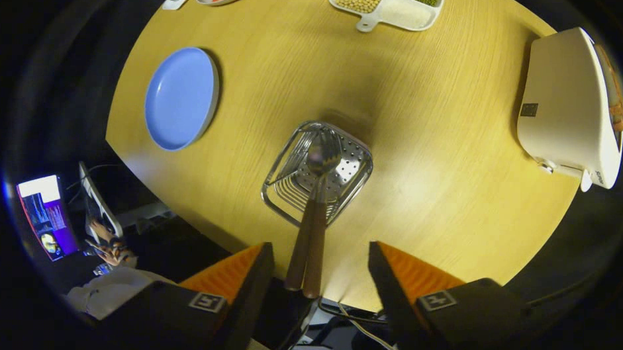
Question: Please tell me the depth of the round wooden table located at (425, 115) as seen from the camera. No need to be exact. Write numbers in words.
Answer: Twenty-three centimetres

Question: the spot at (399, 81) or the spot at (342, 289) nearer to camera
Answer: The spot at (399, 81)

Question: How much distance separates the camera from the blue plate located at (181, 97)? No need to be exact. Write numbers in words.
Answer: Thirty-two centimetres

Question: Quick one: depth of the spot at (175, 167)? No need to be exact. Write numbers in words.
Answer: Thirty-six centimetres

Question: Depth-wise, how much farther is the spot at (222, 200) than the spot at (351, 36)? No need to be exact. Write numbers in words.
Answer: Eleven centimetres

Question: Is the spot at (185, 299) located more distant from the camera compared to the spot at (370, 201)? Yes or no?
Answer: No

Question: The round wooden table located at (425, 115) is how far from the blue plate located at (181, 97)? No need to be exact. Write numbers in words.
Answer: Forty centimetres

